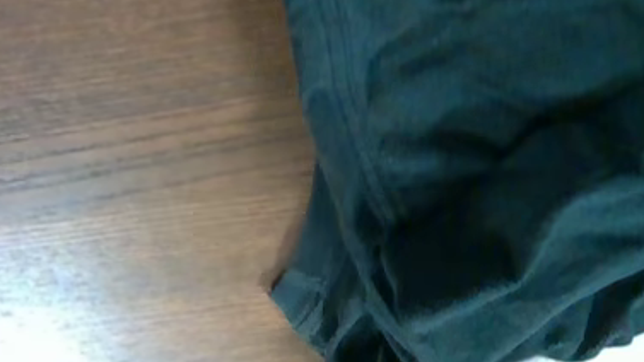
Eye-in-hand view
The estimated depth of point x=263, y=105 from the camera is 215 millimetres.
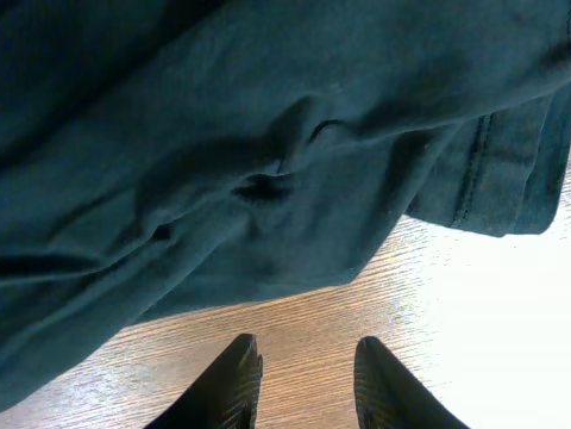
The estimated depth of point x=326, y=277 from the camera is 176 millimetres.
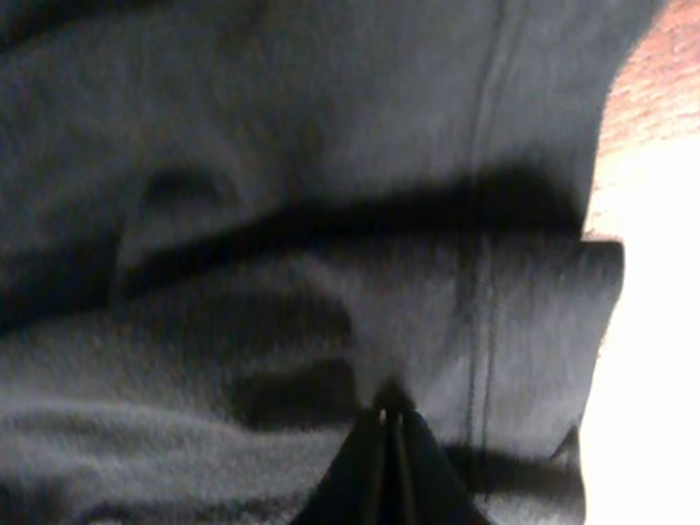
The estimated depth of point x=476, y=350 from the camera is 104 millimetres.
